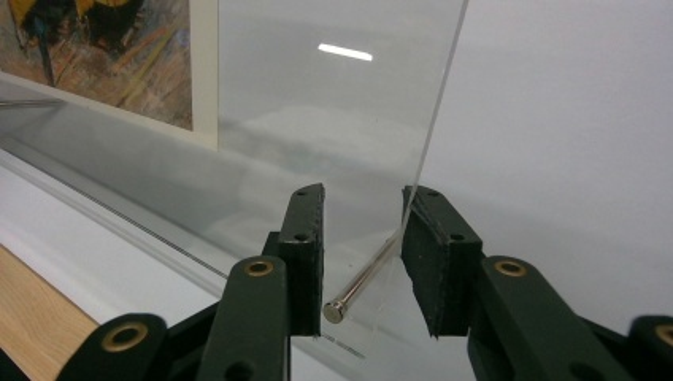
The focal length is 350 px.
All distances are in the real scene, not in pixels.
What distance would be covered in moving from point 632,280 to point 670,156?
0.080 metres

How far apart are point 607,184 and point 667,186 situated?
25 mm

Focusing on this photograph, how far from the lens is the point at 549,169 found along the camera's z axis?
180 millimetres

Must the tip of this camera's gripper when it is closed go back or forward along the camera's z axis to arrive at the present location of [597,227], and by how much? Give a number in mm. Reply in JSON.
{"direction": "forward", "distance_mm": 45}

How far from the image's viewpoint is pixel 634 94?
0.204 meters

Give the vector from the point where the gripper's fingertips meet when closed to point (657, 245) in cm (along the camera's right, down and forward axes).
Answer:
(13.1, 1.7, 3.6)

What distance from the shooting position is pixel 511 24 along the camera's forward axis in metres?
0.266

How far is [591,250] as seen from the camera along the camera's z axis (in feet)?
0.496

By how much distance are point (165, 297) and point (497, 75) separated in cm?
24.9

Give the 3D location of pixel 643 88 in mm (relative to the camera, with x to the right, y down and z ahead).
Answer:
(185, -61, 206)

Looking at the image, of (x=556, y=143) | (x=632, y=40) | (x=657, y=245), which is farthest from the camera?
(x=632, y=40)

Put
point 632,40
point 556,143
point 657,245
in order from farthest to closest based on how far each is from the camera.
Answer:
point 632,40 > point 556,143 > point 657,245

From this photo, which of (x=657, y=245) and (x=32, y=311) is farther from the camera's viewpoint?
(x=32, y=311)

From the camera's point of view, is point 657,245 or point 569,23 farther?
point 569,23

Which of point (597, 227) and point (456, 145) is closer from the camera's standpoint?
point (597, 227)

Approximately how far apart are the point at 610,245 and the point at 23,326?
299mm

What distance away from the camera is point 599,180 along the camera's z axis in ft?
0.564

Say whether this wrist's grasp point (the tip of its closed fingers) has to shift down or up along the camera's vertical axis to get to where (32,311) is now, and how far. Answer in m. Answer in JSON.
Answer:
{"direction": "down", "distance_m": 0.062}

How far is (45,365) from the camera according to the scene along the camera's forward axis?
6.73 inches

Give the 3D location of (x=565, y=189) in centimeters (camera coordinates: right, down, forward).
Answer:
(11.5, 0.0, 17.1)

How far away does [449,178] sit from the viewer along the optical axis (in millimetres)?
186

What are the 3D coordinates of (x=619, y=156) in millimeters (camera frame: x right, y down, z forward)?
(148, -18, 179)

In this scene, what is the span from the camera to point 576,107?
0.204m

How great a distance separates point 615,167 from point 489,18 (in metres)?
0.163

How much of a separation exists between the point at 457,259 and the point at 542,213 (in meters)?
0.118

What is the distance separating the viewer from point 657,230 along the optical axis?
5.98 inches

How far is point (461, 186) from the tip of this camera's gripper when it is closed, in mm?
90
